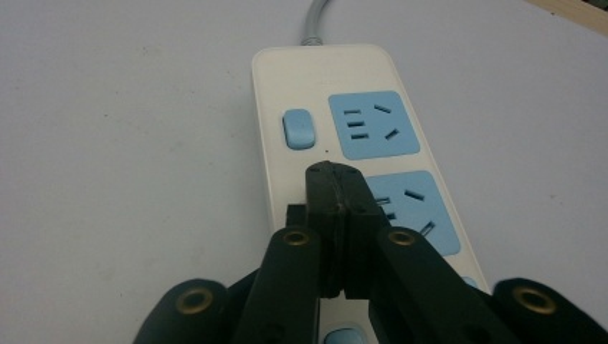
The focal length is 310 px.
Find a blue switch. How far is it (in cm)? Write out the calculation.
Position in the image: (298, 129)
Endpoints: (284, 132), (313, 126)
Size in pixels = √((313 − 284)² + (132 − 126)²) = 30 px
Physical size ≈ 1.2 cm
Depth = focal length × physical size / size in pixels = 310 × 1.2 / 30 = 12.4 cm
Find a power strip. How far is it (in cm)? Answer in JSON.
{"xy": [337, 108], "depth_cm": 13.6}
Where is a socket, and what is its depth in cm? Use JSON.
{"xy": [412, 208], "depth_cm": 11.7}
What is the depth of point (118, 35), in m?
0.182
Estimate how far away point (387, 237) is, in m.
0.070
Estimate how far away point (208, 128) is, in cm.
15.9
